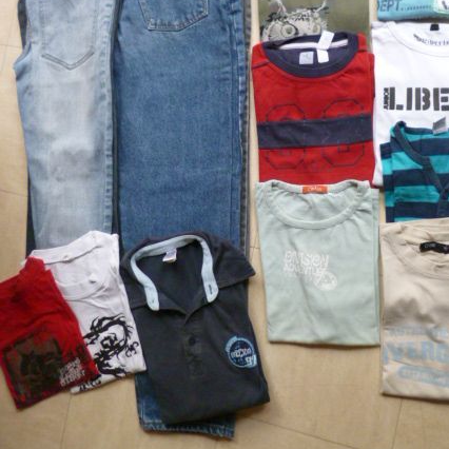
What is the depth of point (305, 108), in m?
0.837
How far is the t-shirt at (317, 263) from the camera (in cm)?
83.2
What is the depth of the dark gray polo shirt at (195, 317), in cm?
82.7
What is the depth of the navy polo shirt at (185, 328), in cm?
82.7
